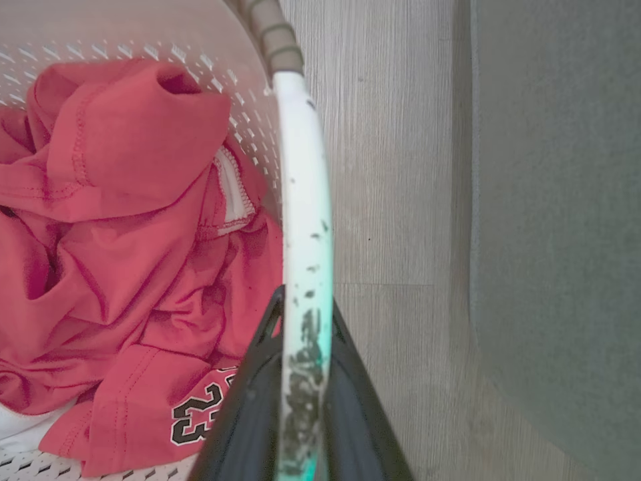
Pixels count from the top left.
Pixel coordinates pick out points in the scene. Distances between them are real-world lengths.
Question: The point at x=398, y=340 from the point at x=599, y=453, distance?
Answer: That's roughly 256 mm.

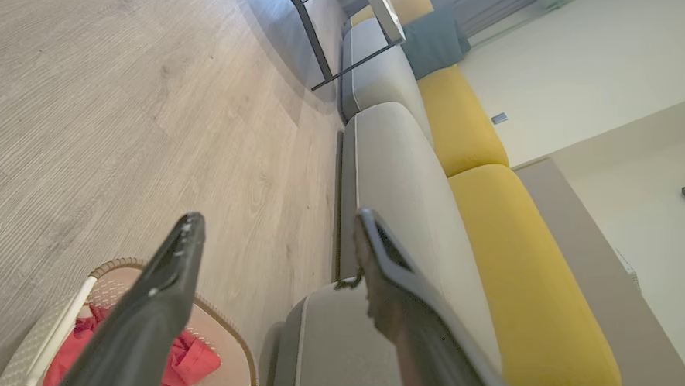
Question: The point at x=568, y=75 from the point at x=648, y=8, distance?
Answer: That's roughly 831 mm.

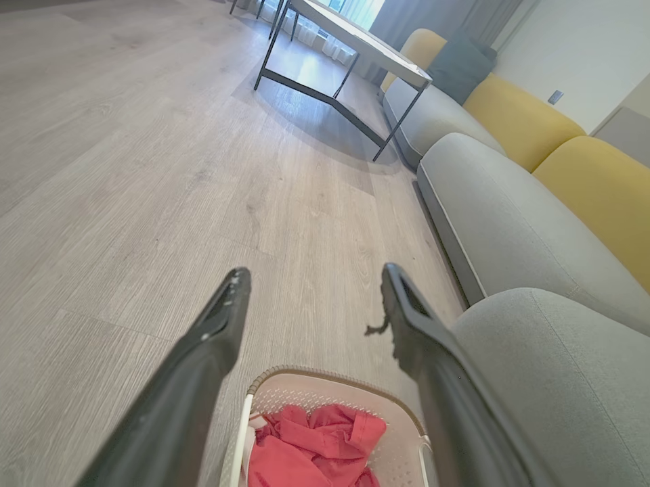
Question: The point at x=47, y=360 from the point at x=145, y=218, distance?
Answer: That's roughly 364 mm.

